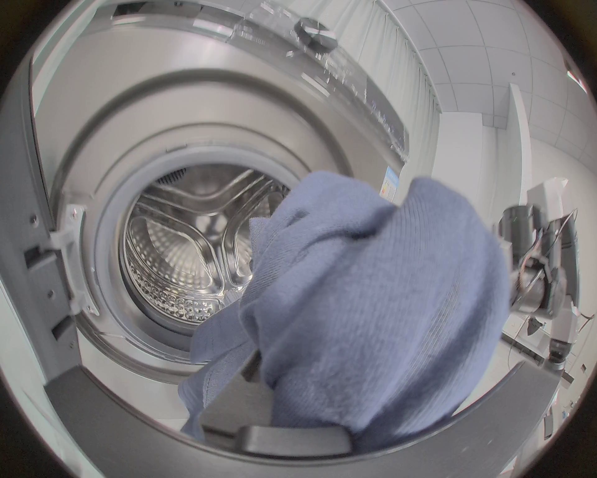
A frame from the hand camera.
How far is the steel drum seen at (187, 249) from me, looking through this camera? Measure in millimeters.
Depth: 403 millimetres.
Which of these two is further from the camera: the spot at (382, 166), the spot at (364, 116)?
The spot at (382, 166) is the farther one.
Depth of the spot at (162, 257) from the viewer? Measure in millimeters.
367 millimetres.
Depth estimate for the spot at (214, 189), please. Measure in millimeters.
It's 390 millimetres away.
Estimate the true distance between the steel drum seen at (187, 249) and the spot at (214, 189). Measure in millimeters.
Roughly 184 millimetres in a straight line.
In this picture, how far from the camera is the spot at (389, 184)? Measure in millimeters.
Somewhere near 293 millimetres.
